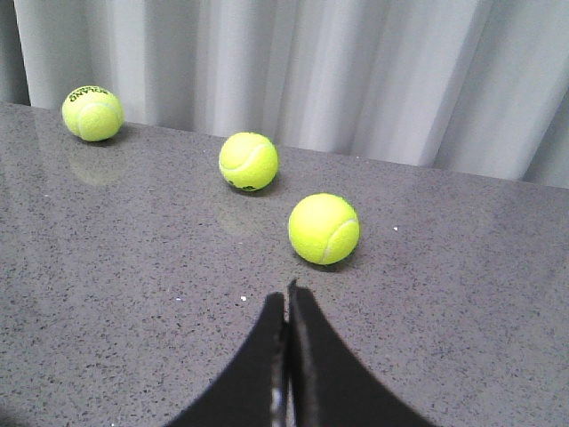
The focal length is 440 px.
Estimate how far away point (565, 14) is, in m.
0.533
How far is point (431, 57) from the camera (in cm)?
56.7
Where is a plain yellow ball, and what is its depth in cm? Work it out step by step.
Pixel: (323, 221)
Edges: (288, 229), (359, 229)
Span in the image = 359 - 288 = 71 px
Physical span ≈ 6.5 cm
Depth = focal length × physical span / span in the image = 440 × 6.5 / 71 = 40.3 cm
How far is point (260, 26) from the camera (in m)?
0.547
